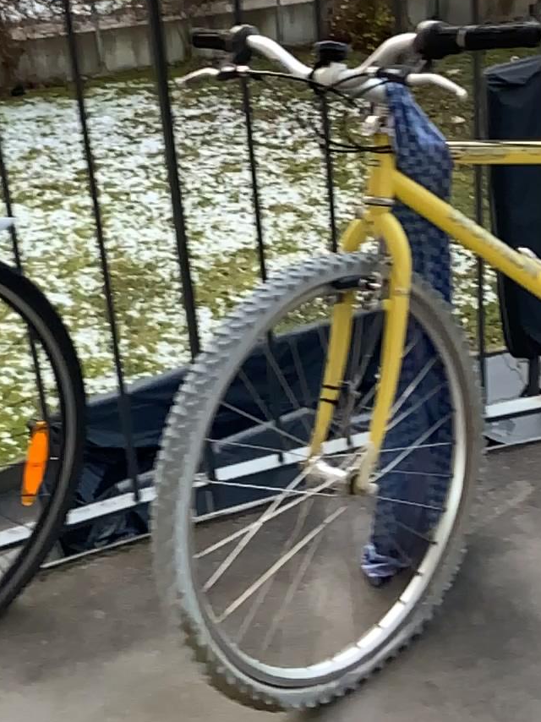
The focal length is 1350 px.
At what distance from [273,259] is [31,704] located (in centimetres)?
72

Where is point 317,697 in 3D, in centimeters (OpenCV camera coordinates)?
(6, 46, 194)

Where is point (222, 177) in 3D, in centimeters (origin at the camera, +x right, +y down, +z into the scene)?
(-7, -28, 206)

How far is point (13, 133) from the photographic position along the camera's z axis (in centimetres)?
193

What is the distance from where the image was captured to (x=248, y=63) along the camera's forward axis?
1.91 m

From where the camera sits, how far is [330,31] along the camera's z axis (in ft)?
6.04

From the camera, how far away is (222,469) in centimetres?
223

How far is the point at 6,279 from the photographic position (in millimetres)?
1967

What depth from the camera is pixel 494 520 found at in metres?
2.27

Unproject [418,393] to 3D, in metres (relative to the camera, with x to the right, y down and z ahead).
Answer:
(0.24, 0.05, 2.19)

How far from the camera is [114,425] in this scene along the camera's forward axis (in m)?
2.24

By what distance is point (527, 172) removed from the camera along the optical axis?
219 centimetres

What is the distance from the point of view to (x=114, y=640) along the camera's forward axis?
2.10 meters
